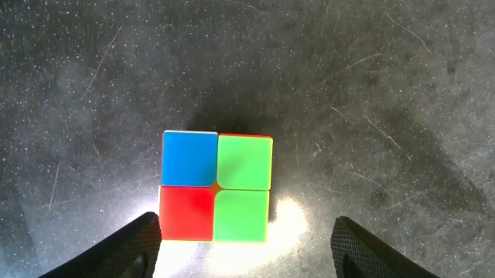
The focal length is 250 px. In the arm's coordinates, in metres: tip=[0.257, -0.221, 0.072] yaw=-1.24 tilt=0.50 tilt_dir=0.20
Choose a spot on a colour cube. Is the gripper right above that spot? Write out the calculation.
Colour cube: at (216, 185)
Spot straight below the gripper: (243, 204)
Offset right in the image ~ -0.013 m
Offset up in the image ~ 0.009 m
Image right, in the arm's axes = (cos(yaw), sin(yaw)) = (cos(-1.24), sin(-1.24)) = (0.325, -0.946)
Image up, in the arm's axes = (-sin(yaw), cos(yaw)) = (0.946, 0.325)
Move = offset right * image right + offset up * image up = -0.013 * (0.325, -0.946) + 0.009 * (0.946, 0.325) = (0.004, 0.015) m
New position = tip + move = (0.257, -0.221) + (0.004, 0.015) = (0.261, -0.206) m
Distance to move = sqrt(0.004**2 + 0.015**2) = 0.016 m
Lined up (within 0.02 m)? 0.016 < 0.02, so yes
